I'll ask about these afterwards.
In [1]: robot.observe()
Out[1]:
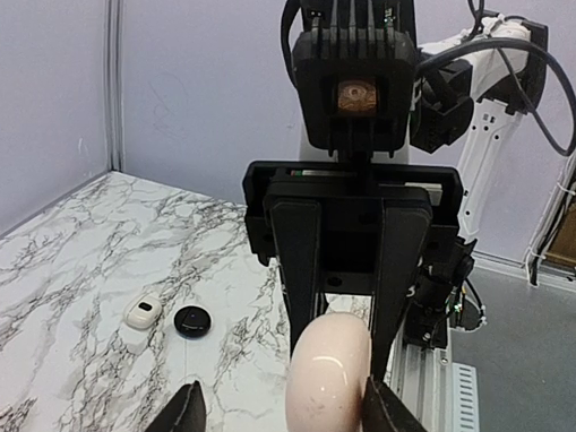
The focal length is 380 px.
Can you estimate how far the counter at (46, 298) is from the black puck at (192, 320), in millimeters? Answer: 233 millimetres
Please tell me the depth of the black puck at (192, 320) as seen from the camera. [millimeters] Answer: 486 millimetres
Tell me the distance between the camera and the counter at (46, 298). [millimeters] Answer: 487 millimetres
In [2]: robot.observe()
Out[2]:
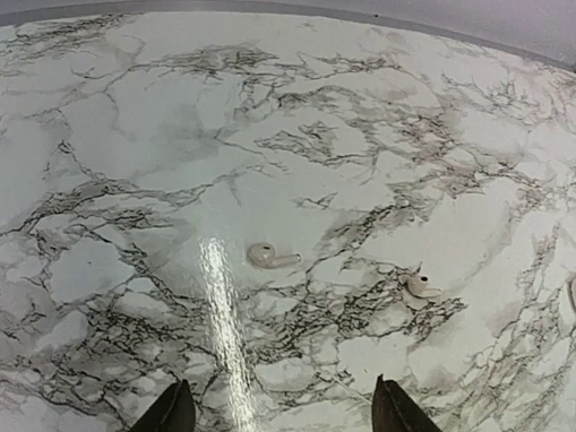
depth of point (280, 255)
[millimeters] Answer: 265 millimetres
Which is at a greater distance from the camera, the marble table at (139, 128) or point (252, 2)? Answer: point (252, 2)
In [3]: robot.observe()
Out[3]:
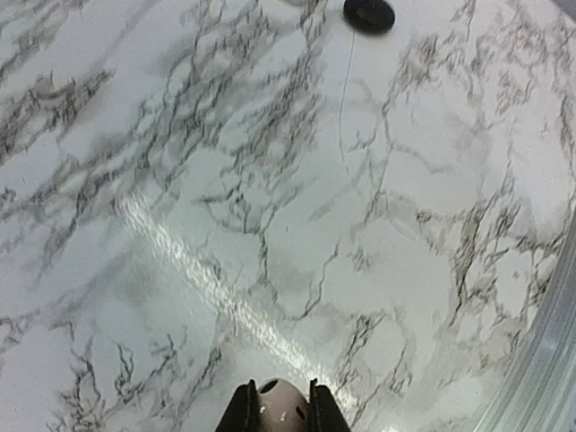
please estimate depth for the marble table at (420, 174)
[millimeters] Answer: 278 millimetres
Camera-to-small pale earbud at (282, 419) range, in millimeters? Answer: 83 millimetres
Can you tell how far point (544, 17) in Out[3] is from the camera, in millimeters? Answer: 406 millimetres
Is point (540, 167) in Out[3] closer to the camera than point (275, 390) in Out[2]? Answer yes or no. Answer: no
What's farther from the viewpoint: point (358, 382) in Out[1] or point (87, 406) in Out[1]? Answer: point (87, 406) in Out[1]
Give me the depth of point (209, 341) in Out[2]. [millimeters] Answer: 230 millimetres
